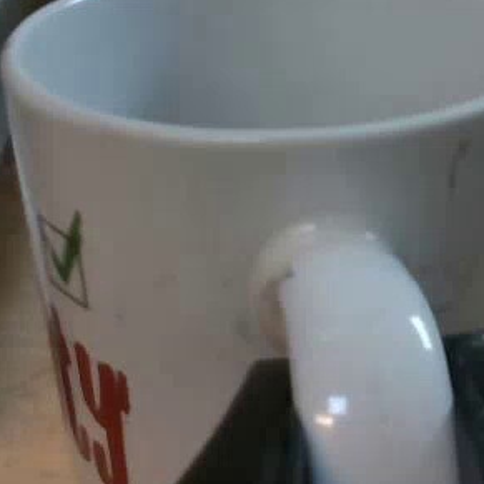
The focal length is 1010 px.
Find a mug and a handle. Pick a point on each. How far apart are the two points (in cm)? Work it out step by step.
Mug: pixel (278, 157), depth ~ 11.6 cm
Handle: pixel (370, 381), depth ~ 9.6 cm
Gap across the image ~ 2.4 cm
Depth gap = 11.6 - 9.6 = 2.0 cm
Total distance = sqrt(gap across the image**2 + depth gap**2) = sqrt(2.4**2 + 2.0**2) = 3.1 cm
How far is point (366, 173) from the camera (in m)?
0.120
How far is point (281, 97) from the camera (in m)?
0.184
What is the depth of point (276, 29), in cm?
18.1
